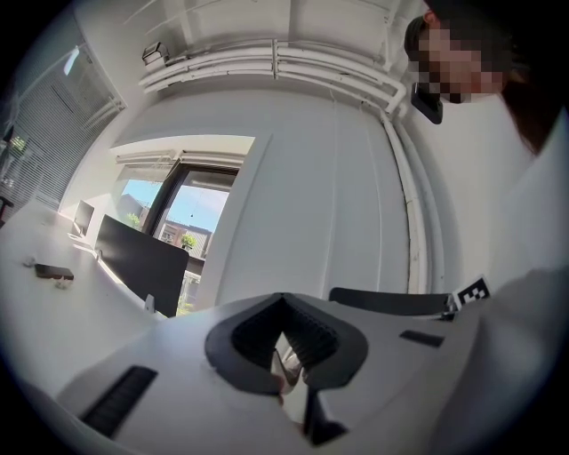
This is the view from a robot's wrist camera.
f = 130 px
For the surface at (387,270) versus the surface at (397,142), closer to the camera is the surface at (387,270).
The distance separating the surface at (199,269) and the surface at (397,142) is roughly 181.9 cm.
Between the surface at (210,283) and the surface at (199,269), the lens is nearest to the surface at (210,283).
The distance between the lens and the surface at (262,156) is 73.6 cm.
The photo places the surface at (239,205) at a depth of 62.6 cm.
Judging by eye, the surface at (241,291) is 52.9 cm from the camera.
In the real scene, the surface at (387,270) and the surface at (239,205) are separated by 82.7 cm, point to point.
